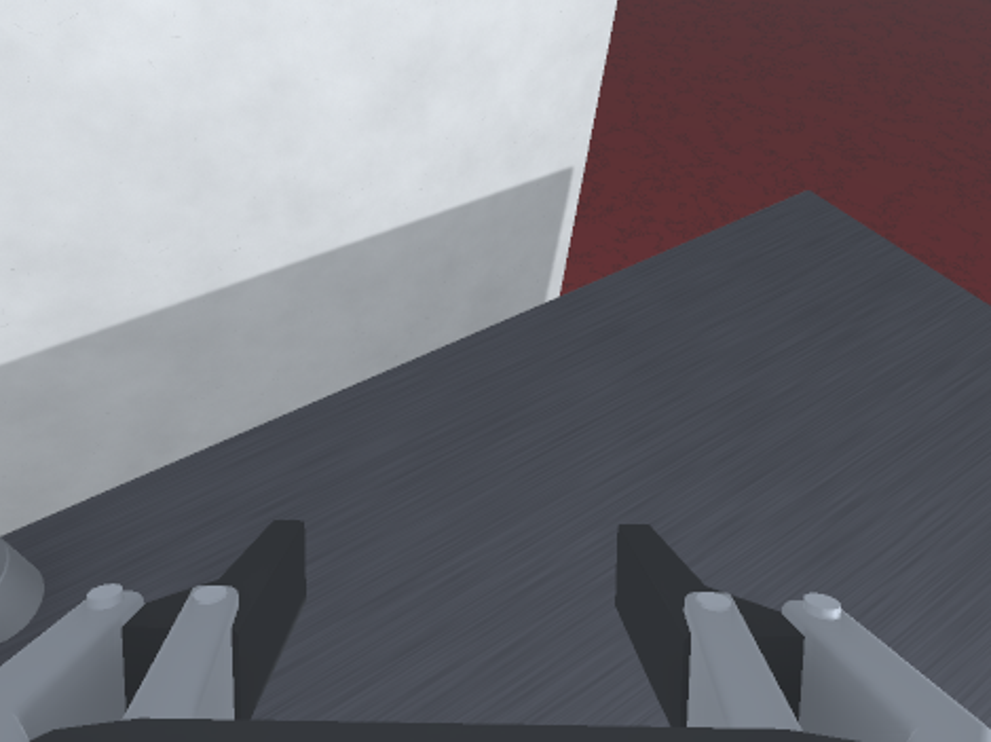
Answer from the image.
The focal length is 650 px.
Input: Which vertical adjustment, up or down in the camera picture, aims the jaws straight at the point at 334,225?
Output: Up
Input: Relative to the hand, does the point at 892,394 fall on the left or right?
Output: Right
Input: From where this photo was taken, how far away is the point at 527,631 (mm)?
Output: 233 mm
